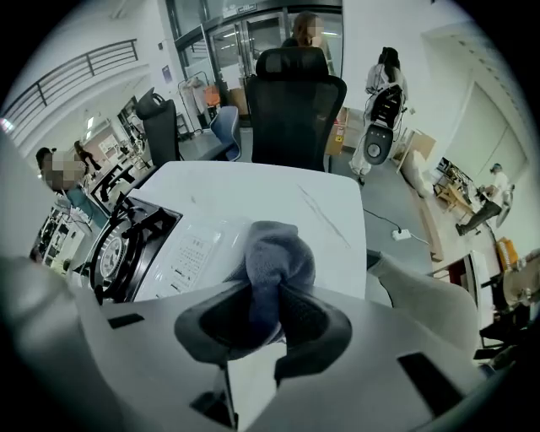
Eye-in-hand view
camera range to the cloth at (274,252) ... 4 inches.
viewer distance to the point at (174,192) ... 12 inches.
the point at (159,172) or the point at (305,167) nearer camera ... The point at (159,172).
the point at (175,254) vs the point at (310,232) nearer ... The point at (175,254).
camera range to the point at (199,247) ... 5 inches.
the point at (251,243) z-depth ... 4 inches.
